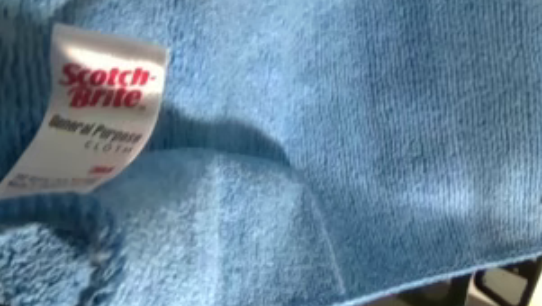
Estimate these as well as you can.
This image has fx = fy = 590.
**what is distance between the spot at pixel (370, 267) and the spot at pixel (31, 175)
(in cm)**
14.4 centimeters.

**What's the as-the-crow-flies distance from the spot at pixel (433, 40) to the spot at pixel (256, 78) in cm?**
6.8 centimeters.

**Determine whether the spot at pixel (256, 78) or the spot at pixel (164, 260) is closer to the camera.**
The spot at pixel (164, 260).

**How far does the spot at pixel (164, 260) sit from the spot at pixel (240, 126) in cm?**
7.2 centimeters.

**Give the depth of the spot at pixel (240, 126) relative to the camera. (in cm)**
18.2 centimeters.

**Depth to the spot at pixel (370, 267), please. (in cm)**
21.5 centimeters.

